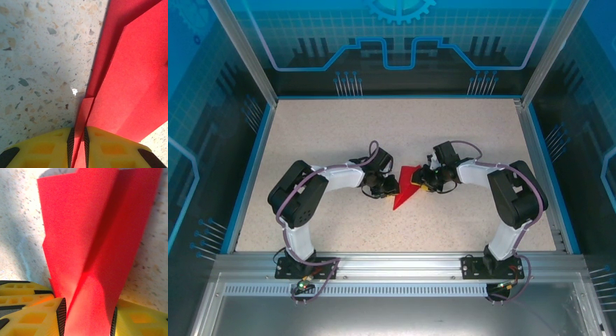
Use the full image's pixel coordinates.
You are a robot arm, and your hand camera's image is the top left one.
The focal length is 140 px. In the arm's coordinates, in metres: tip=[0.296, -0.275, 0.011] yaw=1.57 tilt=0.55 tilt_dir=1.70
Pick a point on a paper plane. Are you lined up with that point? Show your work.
Paper plane: at (142, 66)
Spot straight below the gripper: (78, 131)
Offset right in the image ~ 0.051 m
Offset up in the image ~ 0.038 m
Image right, in the arm's axes = (cos(yaw), sin(yaw)) = (cos(1.57), sin(1.57)) = (0.001, 1.000)
Image up, in the arm's axes = (-sin(yaw), cos(yaw)) = (-1.000, 0.001)
Move = offset right * image right + offset up * image up = 0.051 * (0.001, 1.000) + 0.038 * (-1.000, 0.001) = (-0.038, 0.051) m
New position = tip + move = (0.296, -0.275) + (-0.038, 0.051) = (0.258, -0.224) m
Distance to move = sqrt((-0.038)**2 + 0.051**2) = 0.064 m
Lined up (within 0.02 m)? 0.064 >= 0.02, so no
